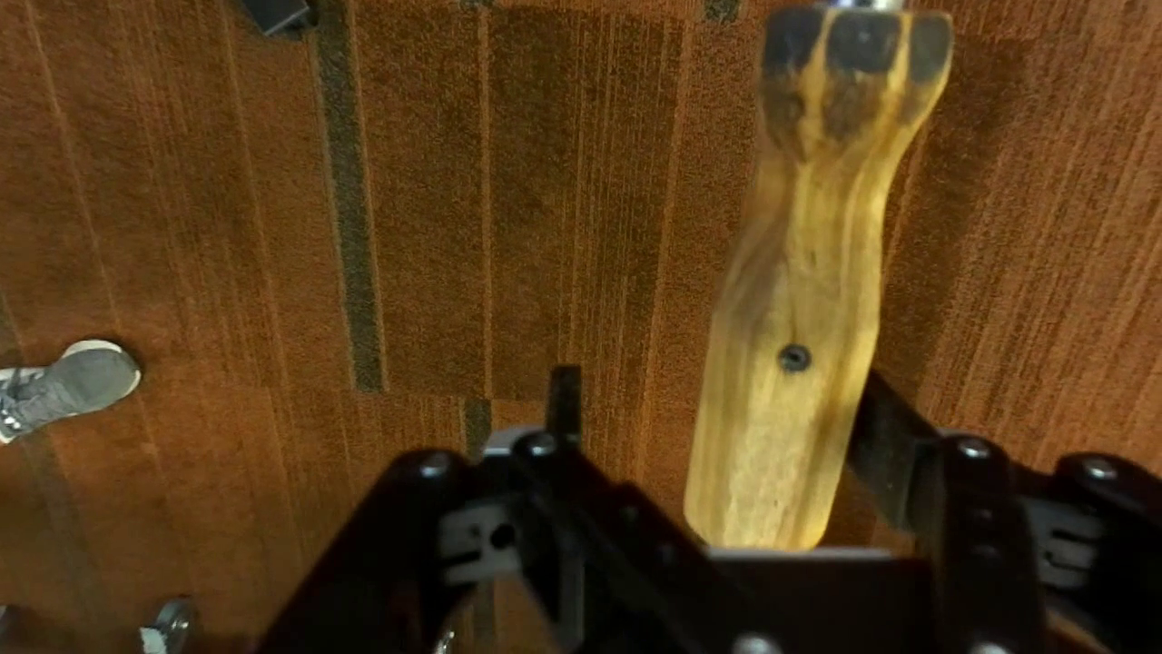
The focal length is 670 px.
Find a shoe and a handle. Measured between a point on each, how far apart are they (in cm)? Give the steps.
Shoe: at (86, 381), depth ≈ 109.5 cm
Handle: at (784, 363), depth ≈ 13.6 cm
Difference in the image plane ≈ 86.3 cm
Depth difference = 109.5 - 13.6 = 95.9 cm
Straight-line distance = √(difference in the image plane² + depth difference²) = √(86.3² + 95.9²) = 129.0 cm
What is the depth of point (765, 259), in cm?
13.6
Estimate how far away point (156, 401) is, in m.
1.164
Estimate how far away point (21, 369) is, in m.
1.124
